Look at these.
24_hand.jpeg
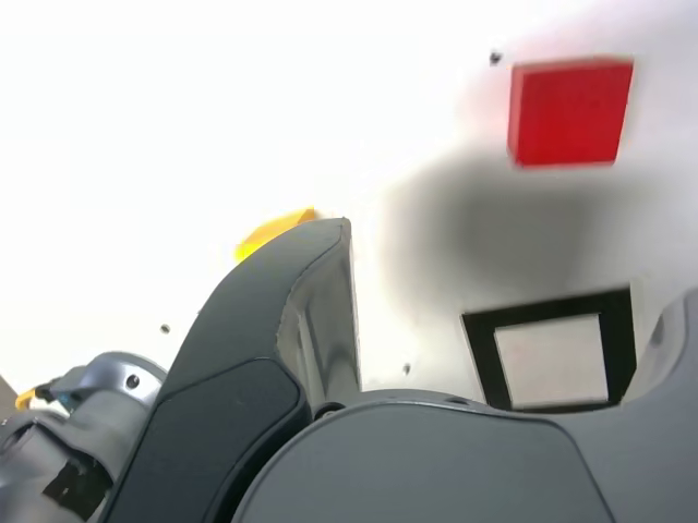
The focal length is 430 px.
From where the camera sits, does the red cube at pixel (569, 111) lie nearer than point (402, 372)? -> yep
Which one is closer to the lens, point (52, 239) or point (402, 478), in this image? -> point (402, 478)
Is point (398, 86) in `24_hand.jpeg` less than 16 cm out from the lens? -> nope
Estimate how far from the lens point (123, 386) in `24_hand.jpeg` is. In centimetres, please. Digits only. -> 36.3
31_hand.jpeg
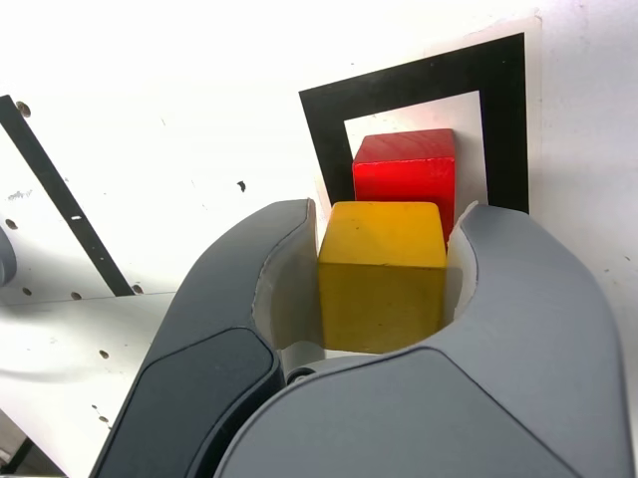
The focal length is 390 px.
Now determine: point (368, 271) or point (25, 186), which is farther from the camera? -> point (25, 186)
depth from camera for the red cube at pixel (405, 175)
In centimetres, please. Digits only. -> 15.6
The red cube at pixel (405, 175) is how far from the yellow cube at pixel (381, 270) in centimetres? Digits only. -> 5.4
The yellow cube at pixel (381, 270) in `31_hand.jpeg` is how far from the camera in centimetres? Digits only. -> 11.7
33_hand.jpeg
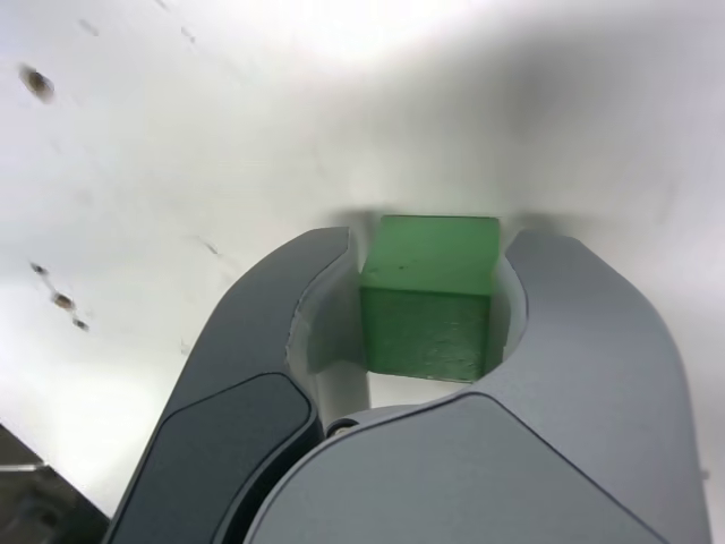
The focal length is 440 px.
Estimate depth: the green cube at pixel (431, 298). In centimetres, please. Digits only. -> 11.9
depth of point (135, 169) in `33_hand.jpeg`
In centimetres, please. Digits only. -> 16.9
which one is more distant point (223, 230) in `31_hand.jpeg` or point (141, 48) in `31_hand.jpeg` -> point (223, 230) in `31_hand.jpeg`
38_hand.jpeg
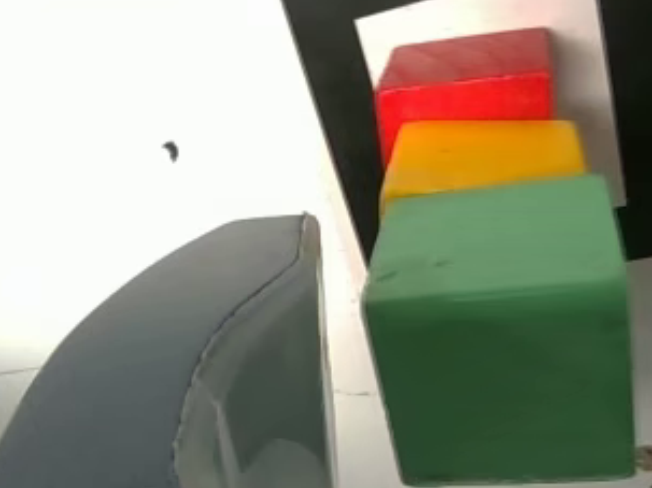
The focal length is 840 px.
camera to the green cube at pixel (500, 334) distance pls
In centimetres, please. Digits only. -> 12.1
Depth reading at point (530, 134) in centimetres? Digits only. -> 18.5
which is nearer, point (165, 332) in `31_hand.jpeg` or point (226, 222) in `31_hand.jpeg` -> point (165, 332) in `31_hand.jpeg`
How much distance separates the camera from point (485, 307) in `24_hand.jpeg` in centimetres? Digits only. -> 27.1
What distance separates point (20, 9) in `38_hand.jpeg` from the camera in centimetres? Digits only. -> 24.8
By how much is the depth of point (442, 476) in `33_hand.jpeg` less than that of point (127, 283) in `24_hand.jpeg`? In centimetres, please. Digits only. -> 27.8
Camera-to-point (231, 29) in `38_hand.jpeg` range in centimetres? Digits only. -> 24.0
